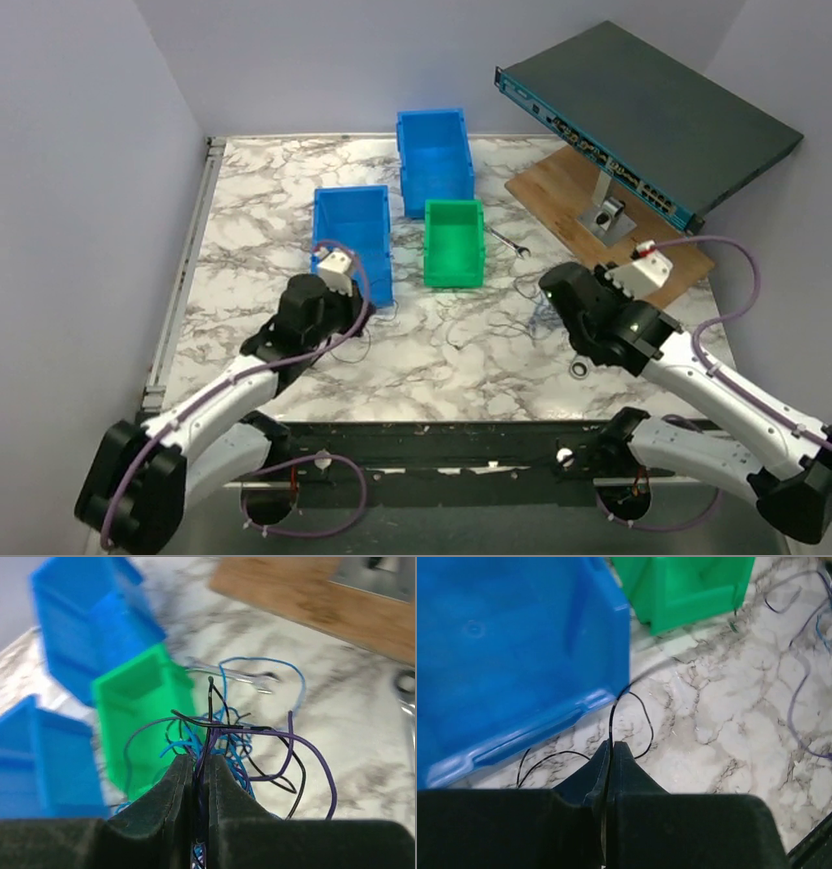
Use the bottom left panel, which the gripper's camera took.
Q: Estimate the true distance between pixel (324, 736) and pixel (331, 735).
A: About 0.8 cm.
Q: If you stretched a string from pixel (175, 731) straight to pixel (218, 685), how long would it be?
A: It's about 9.0 cm.
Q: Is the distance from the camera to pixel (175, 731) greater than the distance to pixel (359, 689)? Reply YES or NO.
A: YES
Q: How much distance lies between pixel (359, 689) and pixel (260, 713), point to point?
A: 12.0 cm
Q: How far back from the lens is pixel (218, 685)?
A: Around 45.5 cm.
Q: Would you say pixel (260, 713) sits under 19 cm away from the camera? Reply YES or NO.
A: NO
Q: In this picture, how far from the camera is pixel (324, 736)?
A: 37.4 cm, roughly.
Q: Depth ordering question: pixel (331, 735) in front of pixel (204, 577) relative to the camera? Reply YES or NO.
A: YES
